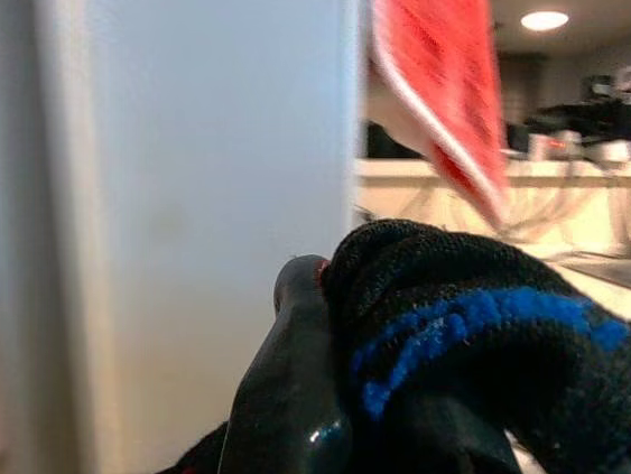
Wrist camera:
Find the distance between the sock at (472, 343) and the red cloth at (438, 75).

around 284mm

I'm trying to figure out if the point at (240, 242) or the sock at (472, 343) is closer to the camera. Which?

the sock at (472, 343)

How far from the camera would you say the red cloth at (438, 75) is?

around 305mm

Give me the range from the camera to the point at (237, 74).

around 230mm

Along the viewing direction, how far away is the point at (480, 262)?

around 63mm

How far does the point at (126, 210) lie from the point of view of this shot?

around 231mm

